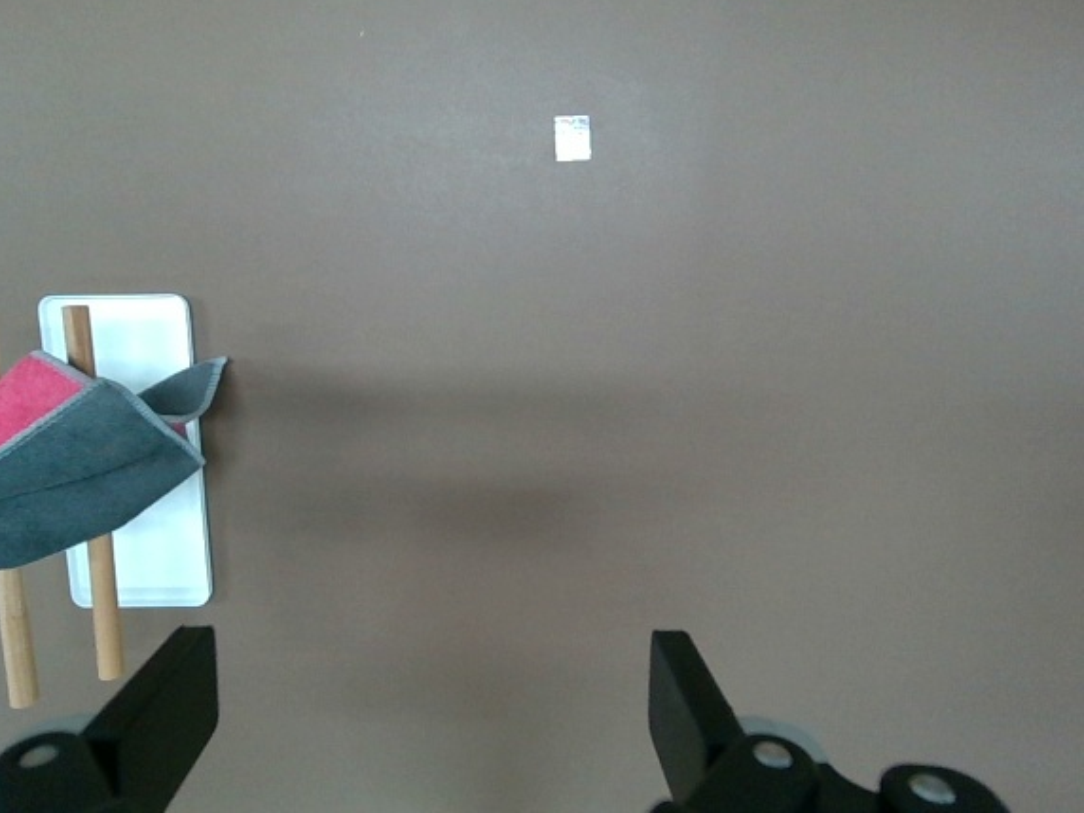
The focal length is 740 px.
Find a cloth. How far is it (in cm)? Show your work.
Pixel: (57, 453)
Opposite edges: (8, 373), (102, 533)
Span in the image = √((102 - 8)² + (533 - 373)²) = 186 px
True span ≈ 11.1 cm
Distance from the camera = focal length × true span / span in the image = 740 × 11.1 / 186 = 44.2 cm
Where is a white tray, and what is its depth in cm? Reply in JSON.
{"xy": [143, 330], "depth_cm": 53.4}
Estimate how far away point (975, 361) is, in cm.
55.1
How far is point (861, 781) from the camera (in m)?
0.61
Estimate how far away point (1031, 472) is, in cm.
56.6
